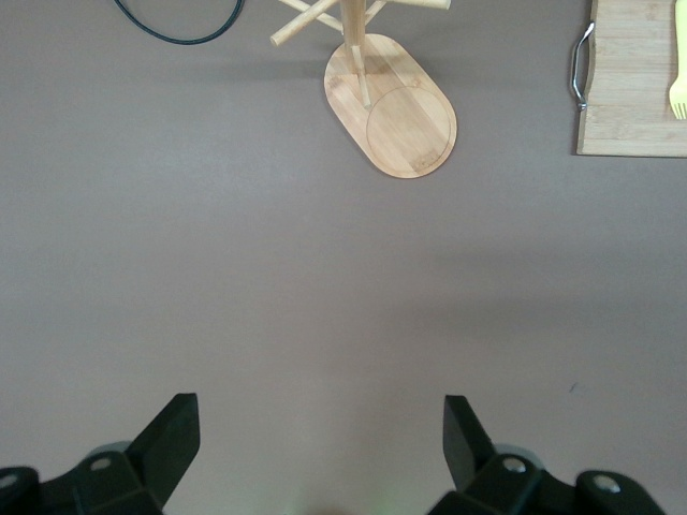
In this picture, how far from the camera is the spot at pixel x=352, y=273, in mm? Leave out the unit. 637
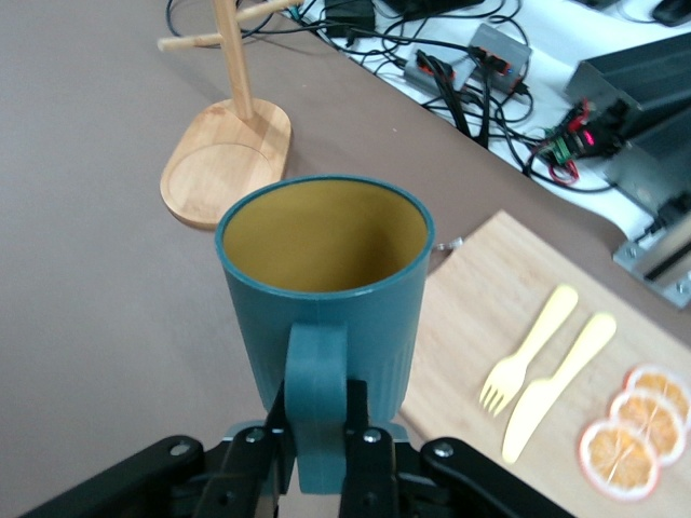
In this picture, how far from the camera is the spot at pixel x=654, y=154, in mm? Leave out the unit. 483
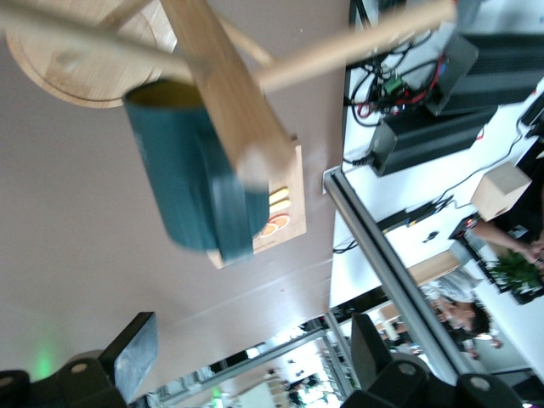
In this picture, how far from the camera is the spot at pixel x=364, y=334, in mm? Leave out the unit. 128
